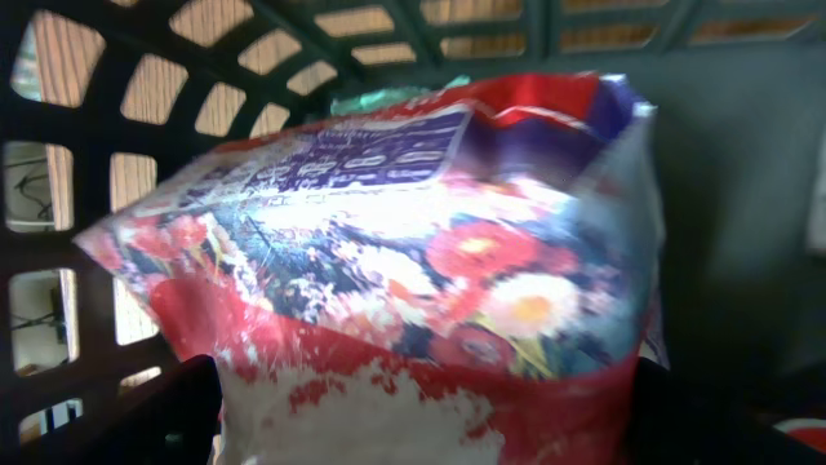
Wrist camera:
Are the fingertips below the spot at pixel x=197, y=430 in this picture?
No.
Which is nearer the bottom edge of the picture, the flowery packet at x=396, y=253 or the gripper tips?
The gripper tips.
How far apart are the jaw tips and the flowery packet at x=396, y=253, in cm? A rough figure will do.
4 cm.
